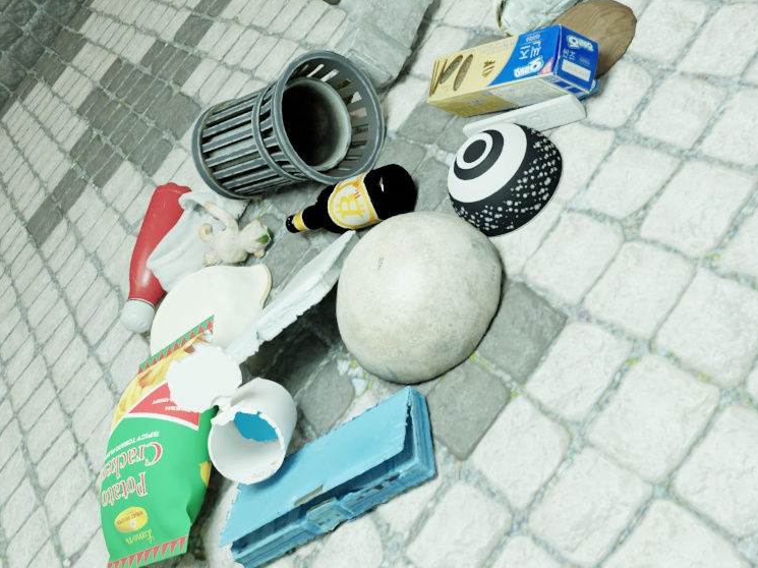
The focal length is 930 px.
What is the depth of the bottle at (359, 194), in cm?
109.6
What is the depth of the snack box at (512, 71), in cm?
99.1
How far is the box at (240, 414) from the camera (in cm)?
91.7
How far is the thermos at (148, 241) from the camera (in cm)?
135.5
